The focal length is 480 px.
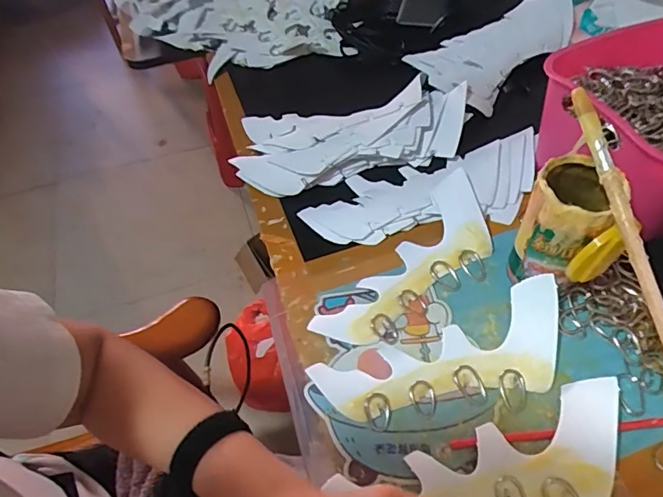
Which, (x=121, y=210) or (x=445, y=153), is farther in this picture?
(x=121, y=210)

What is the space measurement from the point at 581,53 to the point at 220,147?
1236mm

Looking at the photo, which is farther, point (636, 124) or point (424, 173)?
point (424, 173)

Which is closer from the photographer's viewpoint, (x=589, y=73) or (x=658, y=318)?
(x=658, y=318)

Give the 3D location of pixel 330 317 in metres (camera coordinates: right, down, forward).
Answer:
(-0.001, 0.064, 0.442)

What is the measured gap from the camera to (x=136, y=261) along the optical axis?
4.915 ft

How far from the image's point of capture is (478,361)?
1.330 ft

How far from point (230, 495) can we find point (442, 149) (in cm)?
42.2

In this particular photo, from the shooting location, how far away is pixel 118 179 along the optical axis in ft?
5.37

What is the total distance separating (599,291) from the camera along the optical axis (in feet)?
1.41

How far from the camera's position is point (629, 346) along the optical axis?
412mm

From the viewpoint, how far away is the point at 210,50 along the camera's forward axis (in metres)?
0.74

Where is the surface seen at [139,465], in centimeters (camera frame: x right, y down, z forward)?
(-17.7, 20.0, 44.3)

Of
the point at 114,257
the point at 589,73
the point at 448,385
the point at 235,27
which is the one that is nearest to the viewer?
the point at 448,385

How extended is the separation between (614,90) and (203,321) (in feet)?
1.68

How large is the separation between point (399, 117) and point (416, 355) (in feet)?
0.95

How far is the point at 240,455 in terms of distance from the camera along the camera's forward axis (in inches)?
12.44

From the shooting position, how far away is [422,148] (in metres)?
0.56

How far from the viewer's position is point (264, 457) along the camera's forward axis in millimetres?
317

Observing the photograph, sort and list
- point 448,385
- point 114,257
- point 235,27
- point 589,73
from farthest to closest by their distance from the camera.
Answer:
point 114,257 → point 235,27 → point 589,73 → point 448,385

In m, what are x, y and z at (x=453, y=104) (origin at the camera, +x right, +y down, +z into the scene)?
(0.146, -0.173, 0.576)

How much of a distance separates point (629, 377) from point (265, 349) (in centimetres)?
82.9

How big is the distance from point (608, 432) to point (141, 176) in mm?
1579
